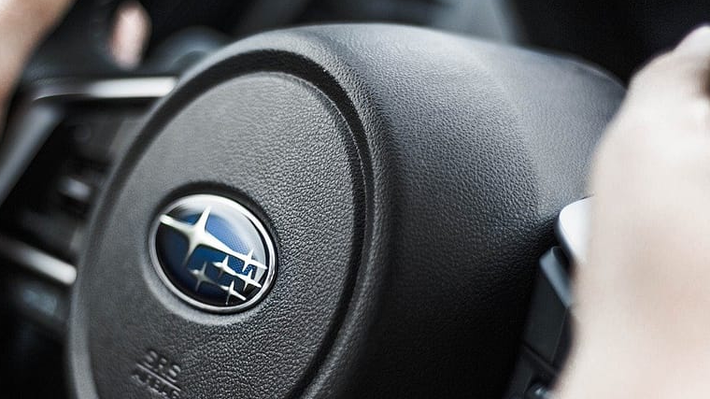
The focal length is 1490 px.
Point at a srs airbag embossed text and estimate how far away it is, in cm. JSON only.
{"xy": [159, 376], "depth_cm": 56.4}
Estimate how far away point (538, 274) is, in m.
0.529
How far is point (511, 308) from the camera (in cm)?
53.4
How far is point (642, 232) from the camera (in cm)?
44.8
